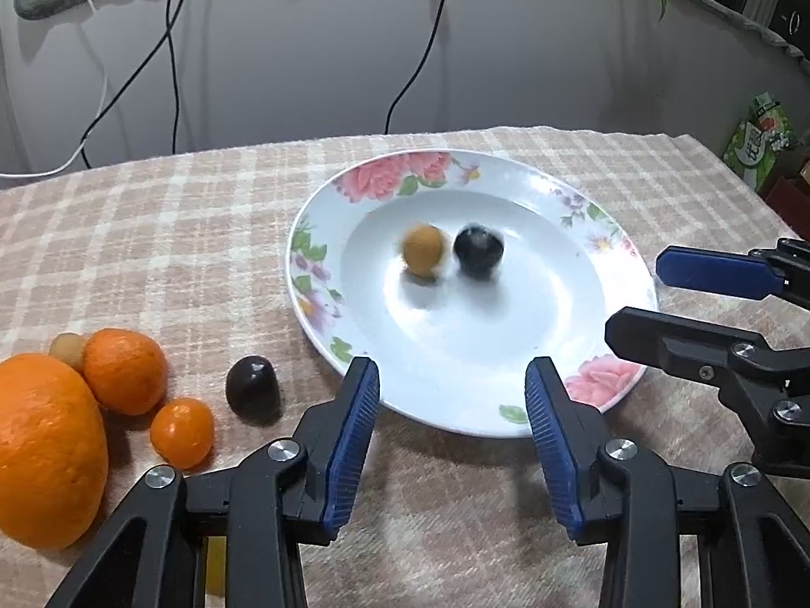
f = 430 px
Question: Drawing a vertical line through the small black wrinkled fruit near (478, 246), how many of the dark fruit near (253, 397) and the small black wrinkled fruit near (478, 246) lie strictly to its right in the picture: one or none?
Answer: none

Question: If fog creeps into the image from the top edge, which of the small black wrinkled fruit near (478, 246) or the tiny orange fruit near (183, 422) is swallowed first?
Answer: the small black wrinkled fruit

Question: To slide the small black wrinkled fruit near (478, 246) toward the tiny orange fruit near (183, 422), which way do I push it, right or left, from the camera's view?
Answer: left

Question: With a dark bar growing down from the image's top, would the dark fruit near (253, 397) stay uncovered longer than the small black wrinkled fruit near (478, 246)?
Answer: yes

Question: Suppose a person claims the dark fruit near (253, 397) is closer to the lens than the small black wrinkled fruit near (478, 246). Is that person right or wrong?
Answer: right

